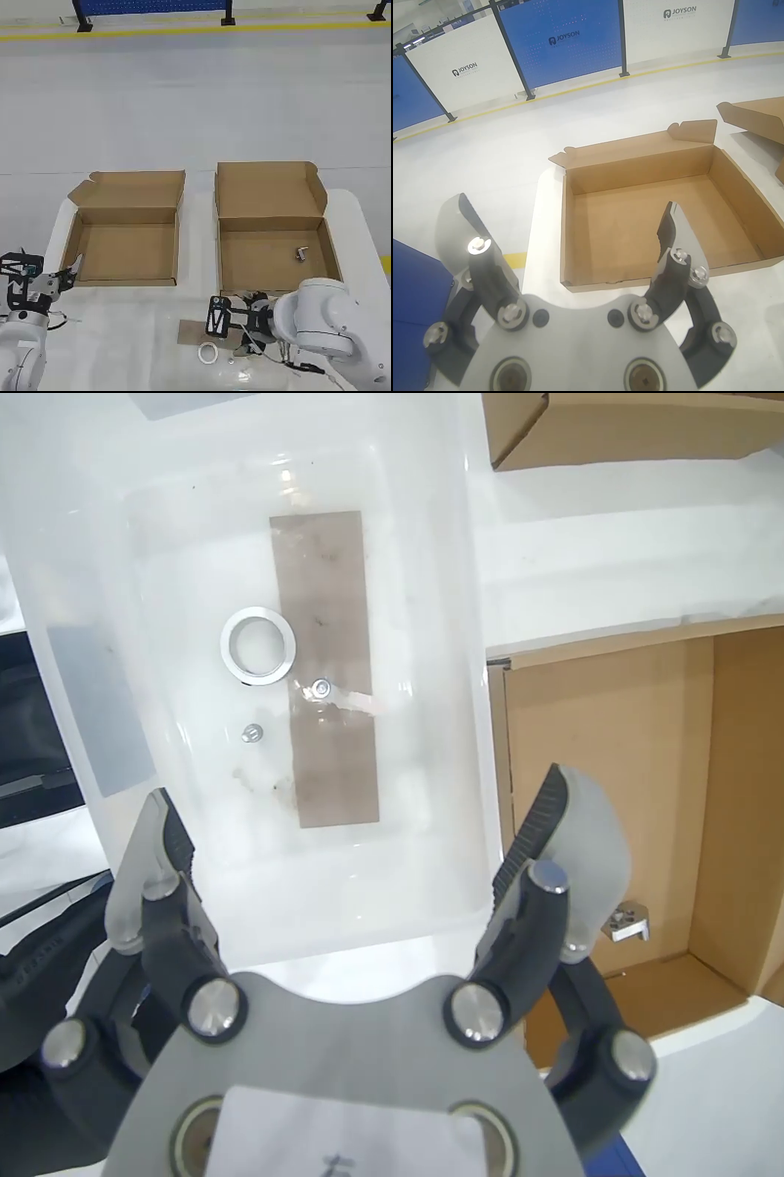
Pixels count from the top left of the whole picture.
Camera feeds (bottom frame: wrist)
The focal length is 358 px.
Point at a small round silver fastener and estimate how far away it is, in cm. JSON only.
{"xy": [320, 688], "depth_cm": 25.2}
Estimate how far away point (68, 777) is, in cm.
61.8
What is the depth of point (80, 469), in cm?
19.7
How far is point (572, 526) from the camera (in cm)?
23.8
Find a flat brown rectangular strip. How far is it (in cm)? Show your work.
Pixel: (322, 580)
Endpoints: (315, 515), (339, 825)
Apparent span = √((339 - 315)² + (825 - 515)²) = 311 px
Physical span ≈ 21.5 cm
Distance = focal length · physical span / apparent span = 358 · 21.5 / 311 = 24.7 cm
